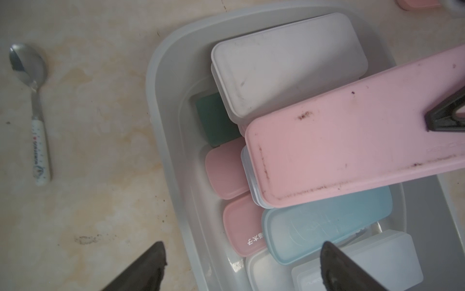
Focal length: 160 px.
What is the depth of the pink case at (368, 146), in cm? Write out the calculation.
Actual size ~ 9.1 cm
Opposite edges: (352, 83), (378, 186)
Apparent size = sqrt((378 - 352)**2 + (186 - 83)**2) = 106 px
Depth = focal length * actual size / apparent size = 160 * 9.1 / 106 = 13.7 cm
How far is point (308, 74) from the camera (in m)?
0.198
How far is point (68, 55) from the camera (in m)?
0.237
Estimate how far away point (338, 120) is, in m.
0.153
